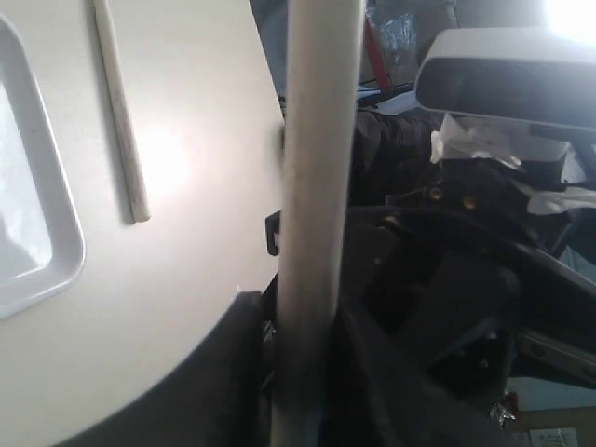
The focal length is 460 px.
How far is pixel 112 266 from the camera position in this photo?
1.203 ft

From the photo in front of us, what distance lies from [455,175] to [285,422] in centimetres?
12.8

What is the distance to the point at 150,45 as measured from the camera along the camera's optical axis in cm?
48.6

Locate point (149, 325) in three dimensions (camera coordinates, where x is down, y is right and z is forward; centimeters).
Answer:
(10.5, -12.5, 39.5)

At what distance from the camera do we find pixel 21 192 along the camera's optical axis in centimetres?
30.2

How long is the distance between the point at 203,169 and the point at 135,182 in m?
0.135

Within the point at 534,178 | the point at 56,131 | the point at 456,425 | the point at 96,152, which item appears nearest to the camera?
the point at 456,425

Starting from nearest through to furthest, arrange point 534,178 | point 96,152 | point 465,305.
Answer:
point 465,305
point 534,178
point 96,152

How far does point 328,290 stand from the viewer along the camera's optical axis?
9.4cm

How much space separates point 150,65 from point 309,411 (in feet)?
1.470

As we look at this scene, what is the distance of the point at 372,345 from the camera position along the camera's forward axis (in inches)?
3.48

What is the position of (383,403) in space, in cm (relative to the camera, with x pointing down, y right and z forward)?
(3.0, 1.3, 6.9)

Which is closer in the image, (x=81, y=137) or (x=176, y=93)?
(x=81, y=137)

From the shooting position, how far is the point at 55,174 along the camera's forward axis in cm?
32.5

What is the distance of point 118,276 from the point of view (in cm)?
37.1

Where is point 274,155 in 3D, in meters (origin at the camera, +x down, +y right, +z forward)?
(-0.081, -0.037, 0.776)

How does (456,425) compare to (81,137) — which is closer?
(456,425)

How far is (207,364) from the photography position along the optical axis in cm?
8.0

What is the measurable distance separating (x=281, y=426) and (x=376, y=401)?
4.2cm

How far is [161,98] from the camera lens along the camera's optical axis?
0.484 meters

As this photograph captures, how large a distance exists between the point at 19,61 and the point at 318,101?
31.3 cm

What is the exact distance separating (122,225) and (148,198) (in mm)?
47

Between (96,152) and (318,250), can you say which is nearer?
(318,250)
